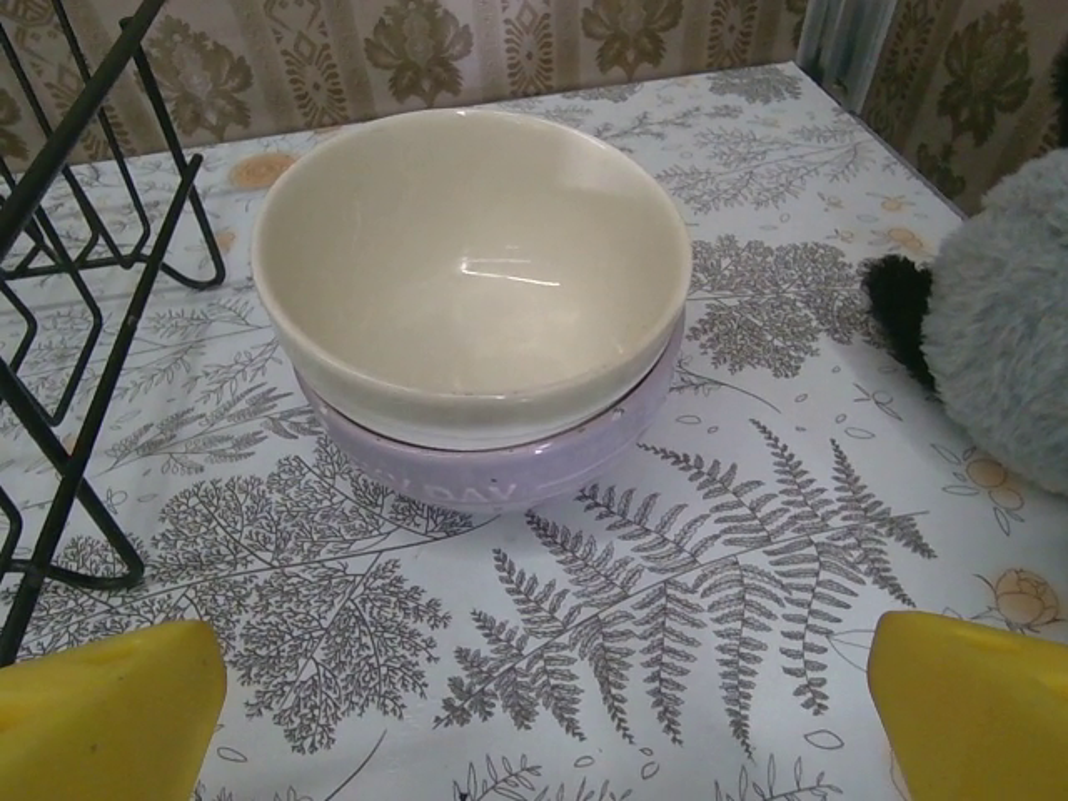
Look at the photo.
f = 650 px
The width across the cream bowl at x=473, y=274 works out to 106 millimeters.
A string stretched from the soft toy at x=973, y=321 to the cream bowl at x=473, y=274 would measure 158 millimeters.
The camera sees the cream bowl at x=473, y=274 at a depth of 219 millimeters.
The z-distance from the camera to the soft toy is 198 millimeters.
